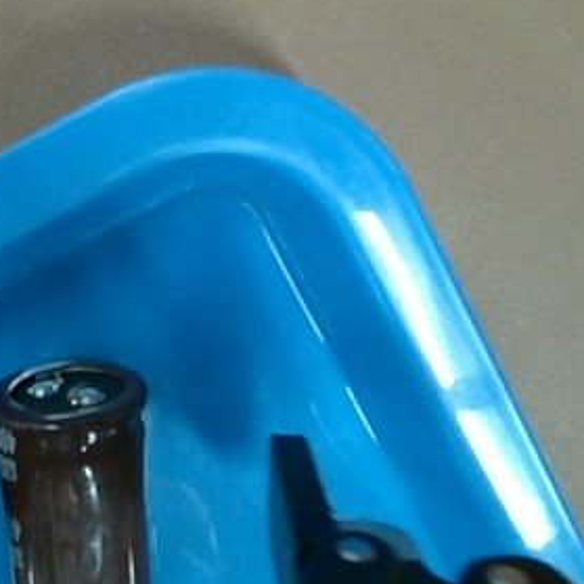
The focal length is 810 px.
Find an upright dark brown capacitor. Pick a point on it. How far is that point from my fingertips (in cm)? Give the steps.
Where the fingertips would meet: pixel (125, 501), depth ~ 16.4 cm
Upright dark brown capacitor: pixel (74, 522), depth ~ 13.6 cm
Forward = object depth - fingertip depth = 13.6 - 16.4 = -2.8 cm
Right of the fingertips ~ -0.7 cm
Down from the fingertips ~ -0.7 cm
Distance = sqrt(forward**2 + right**2 + down**2) = sqrt((-2.8)**2 + (-0.7)**2 + (-0.7)**2) = 3.0 cm
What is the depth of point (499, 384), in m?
0.136
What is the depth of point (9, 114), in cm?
15.7
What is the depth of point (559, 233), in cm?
16.5
